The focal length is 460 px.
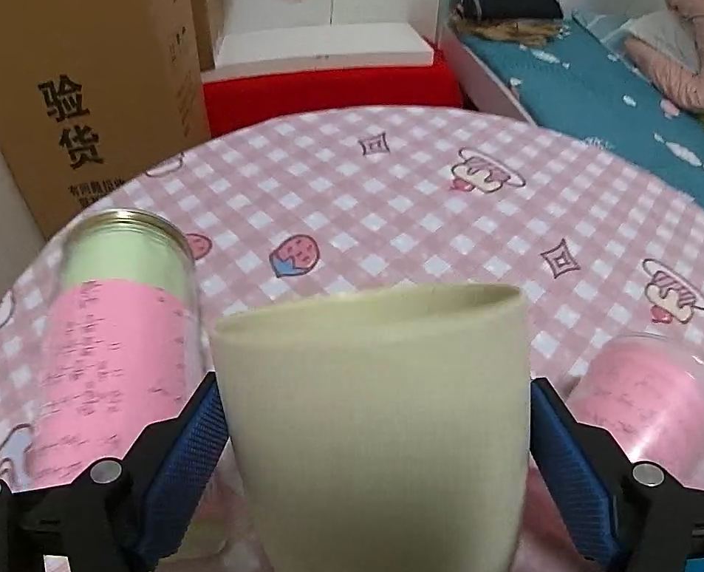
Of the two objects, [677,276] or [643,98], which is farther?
[643,98]

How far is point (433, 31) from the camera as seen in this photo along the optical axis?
1.421 m

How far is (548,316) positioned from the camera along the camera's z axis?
222 mm

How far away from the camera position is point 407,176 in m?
0.295

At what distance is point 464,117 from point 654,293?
0.206m

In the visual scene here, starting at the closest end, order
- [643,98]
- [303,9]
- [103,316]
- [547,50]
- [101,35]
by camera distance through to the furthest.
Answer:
[103,316] → [101,35] → [643,98] → [547,50] → [303,9]

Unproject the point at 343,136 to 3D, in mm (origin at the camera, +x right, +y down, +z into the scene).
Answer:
(-7, -111, 326)

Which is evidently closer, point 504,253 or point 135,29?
point 504,253

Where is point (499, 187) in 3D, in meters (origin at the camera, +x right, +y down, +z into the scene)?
(0.099, -0.066, 0.289)

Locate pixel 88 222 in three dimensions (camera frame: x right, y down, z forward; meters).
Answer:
(-0.120, -0.027, 0.180)

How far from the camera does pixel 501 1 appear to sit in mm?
1116

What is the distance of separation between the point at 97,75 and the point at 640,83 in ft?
4.796

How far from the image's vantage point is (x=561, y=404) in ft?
0.337

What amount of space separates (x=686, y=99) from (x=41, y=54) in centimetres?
161.1

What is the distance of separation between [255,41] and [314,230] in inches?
49.27

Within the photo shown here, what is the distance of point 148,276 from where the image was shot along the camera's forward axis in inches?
6.45

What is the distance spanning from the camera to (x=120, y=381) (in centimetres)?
12.9

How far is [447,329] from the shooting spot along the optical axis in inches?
3.28

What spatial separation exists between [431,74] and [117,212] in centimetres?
118.9

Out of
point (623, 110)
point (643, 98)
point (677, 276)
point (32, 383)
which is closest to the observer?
point (32, 383)

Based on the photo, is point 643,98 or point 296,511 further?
point 643,98

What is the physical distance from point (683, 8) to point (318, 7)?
3.997ft

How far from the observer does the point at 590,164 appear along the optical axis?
31.2 centimetres
